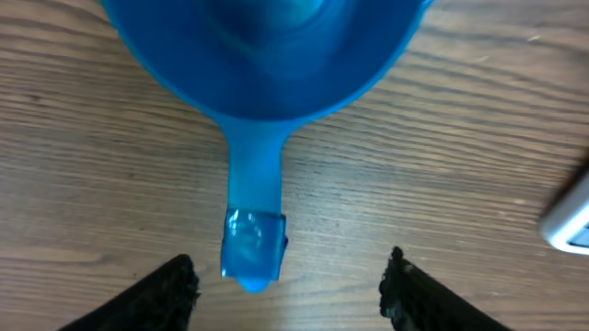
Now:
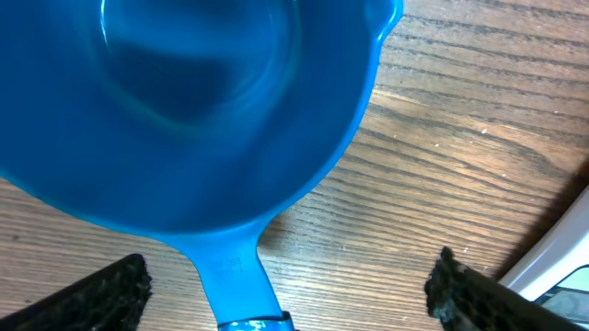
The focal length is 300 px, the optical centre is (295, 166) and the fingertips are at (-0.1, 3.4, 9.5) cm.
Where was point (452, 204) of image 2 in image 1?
[504, 120]
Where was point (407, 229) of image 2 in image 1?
[458, 149]
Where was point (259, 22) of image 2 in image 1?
out of view
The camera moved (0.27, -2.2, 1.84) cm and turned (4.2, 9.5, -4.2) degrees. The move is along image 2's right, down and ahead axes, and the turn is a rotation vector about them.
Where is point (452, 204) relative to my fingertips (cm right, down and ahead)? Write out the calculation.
Same point in image 1: (504, 120)
Lens distortion: small
Corrected for the turn = (504, 120) rotated by (-4.2, -9.5, 4.2) degrees = (438, 158)
Shift in y = 158 − 204 = -46 px
Pixels from centre = 158 − 166 = -8 px
Depth = (focal length × move down − pixels from centre × move ahead) / shift = (300 × (-2.2) − (-8) × 1.84) / (-46) = (-660 − (-14.72)) / (-46) = -645.28 / (-46) = 14.0 cm
Right of the camera = (x − centre x) × depth / focal length = (452 − 295) × 14.0 / 300 = 7.3 cm
Down from the camera = (y − centre y) × depth / focal length = (204 − 166) × 14.0 / 300 = 1.8 cm
Offset = (right, down, depth) − fingertips = (7.3, 1.8, 14.0) − (-0.1, 3.4, 9.5) = (7.4, -1.6, 4.5) cm
Is that point where the fingertips would close? no
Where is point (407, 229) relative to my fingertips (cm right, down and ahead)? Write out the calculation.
Same point in image 1: (458, 149)
Lens distortion: small
Corrected for the turn = (458, 149) rotated by (-4.2, -9.5, 4.2) degrees = (398, 181)
Shift in y = 181 − 229 = -48 px
Pixels from centre = 181 − 166 = 15 px
Depth = (focal length × move down − pixels from centre × move ahead) / shift = (300 × (-2.2) − 15 × 1.84) / (-48) = (-660 − 27.6) / (-48) = -687.6 / (-48) = 14.3 cm
Right of the camera = (x − centre x) × depth / focal length = (407 − 295) × 14.3 / 300 = 5.3 cm
Down from the camera = (y − centre y) × depth / focal length = (229 − 166) × 14.3 / 300 = 3.0 cm
Offset = (right, down, depth) − fingertips = (5.3, 3.0, 14.3) − (-0.1, 3.4, 9.5) = (5.4, -0.4, 4.8) cm
Is that point where the fingertips would close? no
